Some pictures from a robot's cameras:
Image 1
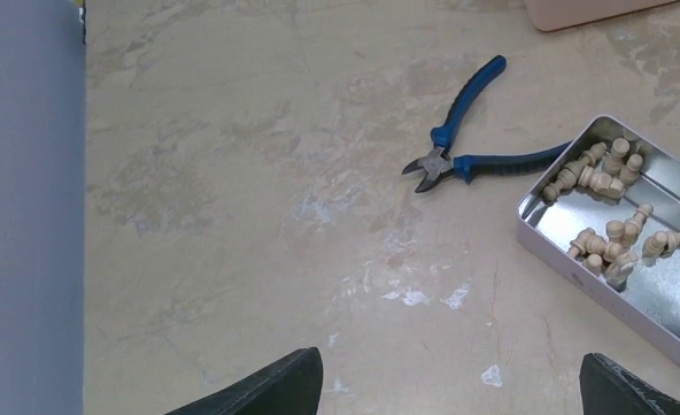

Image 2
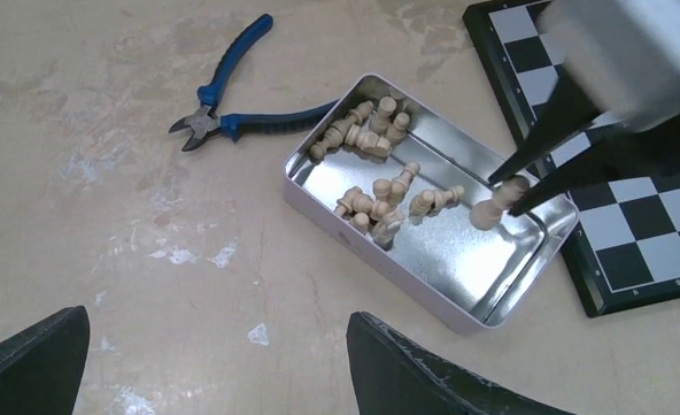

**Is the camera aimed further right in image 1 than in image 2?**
No.

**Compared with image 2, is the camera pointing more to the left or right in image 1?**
Left.

